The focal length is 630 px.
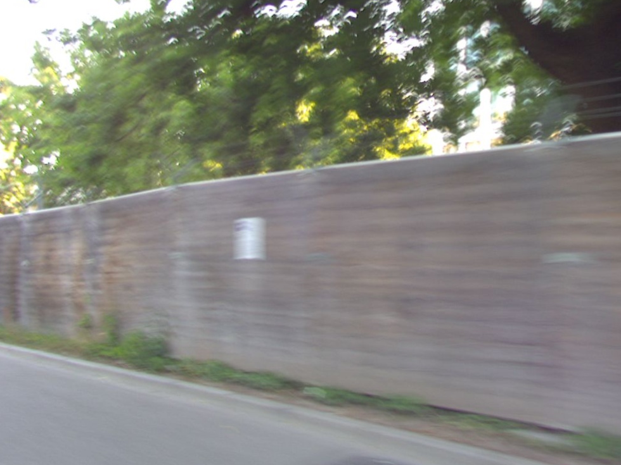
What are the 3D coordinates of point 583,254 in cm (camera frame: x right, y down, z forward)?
(192, 15, 435)

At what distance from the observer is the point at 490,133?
593 inches

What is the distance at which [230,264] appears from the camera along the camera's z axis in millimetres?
6927

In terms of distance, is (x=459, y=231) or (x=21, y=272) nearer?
(x=459, y=231)

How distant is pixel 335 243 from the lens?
19.3 feet

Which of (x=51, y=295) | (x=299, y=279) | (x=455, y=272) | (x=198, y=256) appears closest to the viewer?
(x=455, y=272)

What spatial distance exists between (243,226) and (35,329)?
18.3 ft

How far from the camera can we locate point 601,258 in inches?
168

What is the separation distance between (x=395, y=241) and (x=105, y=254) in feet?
16.8

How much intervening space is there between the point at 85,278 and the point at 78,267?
26 cm

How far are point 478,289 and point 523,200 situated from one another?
76 centimetres

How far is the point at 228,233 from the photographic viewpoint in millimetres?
6983

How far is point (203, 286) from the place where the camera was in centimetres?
729

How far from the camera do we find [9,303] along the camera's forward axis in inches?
454

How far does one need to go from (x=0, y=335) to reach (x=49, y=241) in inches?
89.4

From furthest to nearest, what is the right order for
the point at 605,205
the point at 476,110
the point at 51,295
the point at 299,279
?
the point at 476,110, the point at 51,295, the point at 299,279, the point at 605,205

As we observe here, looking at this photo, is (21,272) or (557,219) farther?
(21,272)

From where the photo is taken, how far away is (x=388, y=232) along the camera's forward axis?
551cm

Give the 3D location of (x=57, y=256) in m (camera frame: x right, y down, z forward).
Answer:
(-3.99, 0.38, 10.24)

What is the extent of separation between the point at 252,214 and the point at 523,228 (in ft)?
9.94

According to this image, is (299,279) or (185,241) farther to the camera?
(185,241)

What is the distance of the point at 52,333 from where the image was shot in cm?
1002

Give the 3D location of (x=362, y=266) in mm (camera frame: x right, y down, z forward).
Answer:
(476, 299, 5679)
